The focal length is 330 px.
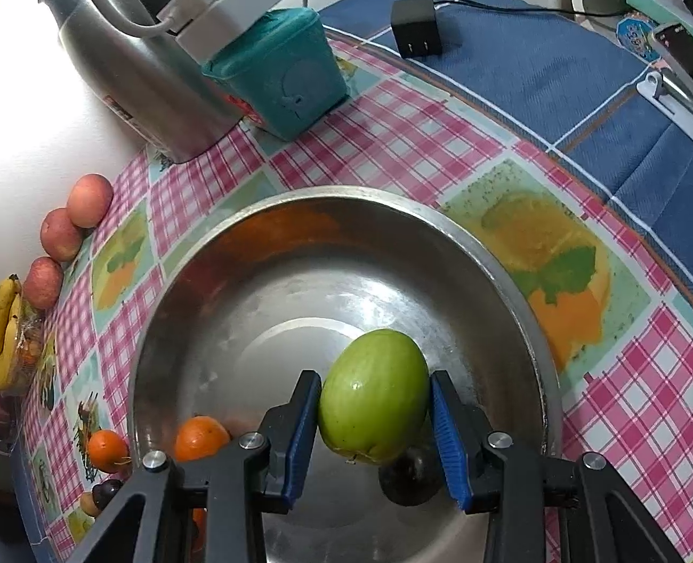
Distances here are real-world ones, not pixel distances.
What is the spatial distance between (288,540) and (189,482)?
4.52 inches

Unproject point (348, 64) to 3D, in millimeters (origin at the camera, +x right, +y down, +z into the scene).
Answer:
(-2, -205, 260)

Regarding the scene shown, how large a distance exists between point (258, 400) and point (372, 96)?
23.2 cm

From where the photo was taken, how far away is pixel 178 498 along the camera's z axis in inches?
2.46

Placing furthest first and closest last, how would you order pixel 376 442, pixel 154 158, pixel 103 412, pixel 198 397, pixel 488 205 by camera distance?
1. pixel 154 158
2. pixel 103 412
3. pixel 198 397
4. pixel 488 205
5. pixel 376 442

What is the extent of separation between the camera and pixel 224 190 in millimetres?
250

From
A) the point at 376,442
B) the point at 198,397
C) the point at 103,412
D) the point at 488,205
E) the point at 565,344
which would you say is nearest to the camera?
the point at 376,442

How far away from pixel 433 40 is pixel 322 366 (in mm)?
263

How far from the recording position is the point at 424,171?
0.184 meters

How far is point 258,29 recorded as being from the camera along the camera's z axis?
0.552 ft

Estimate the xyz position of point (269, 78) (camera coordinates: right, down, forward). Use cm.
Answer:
(-5.3, -13.5, 18.4)

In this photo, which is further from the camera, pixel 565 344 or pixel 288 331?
pixel 288 331

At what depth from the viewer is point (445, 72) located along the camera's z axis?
0.697ft

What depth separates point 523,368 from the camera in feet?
0.346

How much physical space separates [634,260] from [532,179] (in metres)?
0.074

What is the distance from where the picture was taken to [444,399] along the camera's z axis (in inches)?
3.73

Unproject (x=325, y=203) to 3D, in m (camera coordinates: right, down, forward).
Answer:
(-0.011, -0.039, 0.162)

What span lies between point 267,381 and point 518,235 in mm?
157

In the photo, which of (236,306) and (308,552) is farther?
(236,306)

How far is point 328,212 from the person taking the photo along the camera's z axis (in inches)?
6.46

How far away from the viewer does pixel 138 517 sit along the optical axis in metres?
0.050

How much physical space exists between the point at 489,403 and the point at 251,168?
0.768 feet

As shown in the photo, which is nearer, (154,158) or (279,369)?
(279,369)
